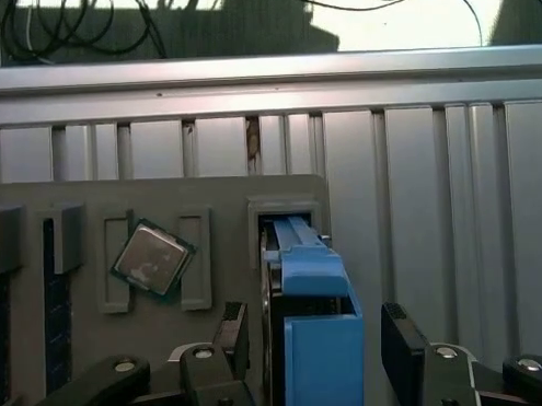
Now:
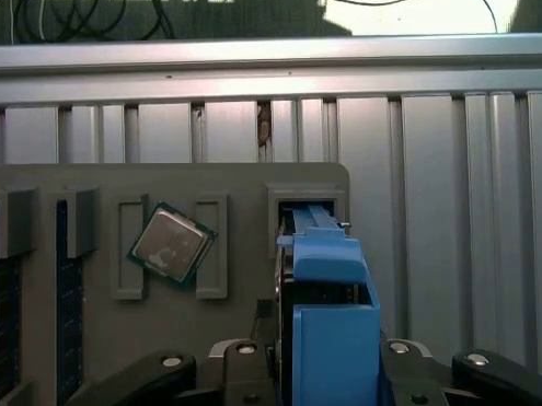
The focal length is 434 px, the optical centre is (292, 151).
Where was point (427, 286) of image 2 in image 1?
[413, 290]
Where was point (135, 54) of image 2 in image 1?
[125, 73]
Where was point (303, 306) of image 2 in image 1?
[293, 319]
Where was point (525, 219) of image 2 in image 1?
[505, 223]
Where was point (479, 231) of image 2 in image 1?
[461, 236]
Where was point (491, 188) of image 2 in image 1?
[472, 195]
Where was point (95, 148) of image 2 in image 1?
[89, 165]
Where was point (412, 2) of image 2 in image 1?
[397, 7]
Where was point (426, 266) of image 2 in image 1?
[412, 271]
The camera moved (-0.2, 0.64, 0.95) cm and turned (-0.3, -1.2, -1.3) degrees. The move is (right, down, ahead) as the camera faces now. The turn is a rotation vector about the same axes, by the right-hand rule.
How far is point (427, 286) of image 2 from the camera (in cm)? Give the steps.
In image 1: (413, 290)
Lens distortion: small
With the camera's turn undone = (413, 290) rotated by (0.3, 1.2, 1.3) degrees = (419, 291)
Parallax in x = 419 - 427 = -8 px, too small to triangulate
Depth by eye: about 26.3 cm
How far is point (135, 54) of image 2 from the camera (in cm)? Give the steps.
In image 1: (125, 73)
Lens distortion: small
With the camera's turn undone = (125, 73) rotated by (0.3, 1.2, 1.3) degrees = (137, 68)
Parallax in y = 68 - 54 = 14 px
Pixels from centre = 68 - 151 = -83 px
Depth = (focal length * move down - pixels from centre * move ahead) / parallax = (434 * 0.64 - (-83) * 0.95) / 14 = (277.76 - (-78.85)) / 14 = 356.61 / 14 = 25.5 cm
